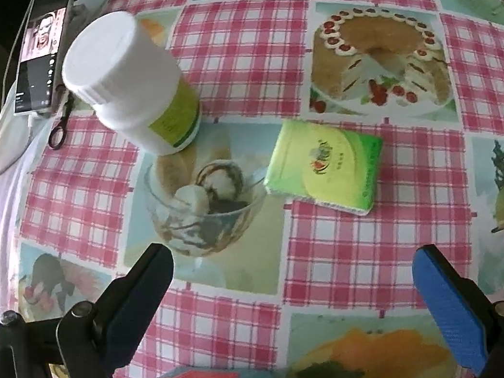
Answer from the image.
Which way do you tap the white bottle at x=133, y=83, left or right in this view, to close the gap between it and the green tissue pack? right
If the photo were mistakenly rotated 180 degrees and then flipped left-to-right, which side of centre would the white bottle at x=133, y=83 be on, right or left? left
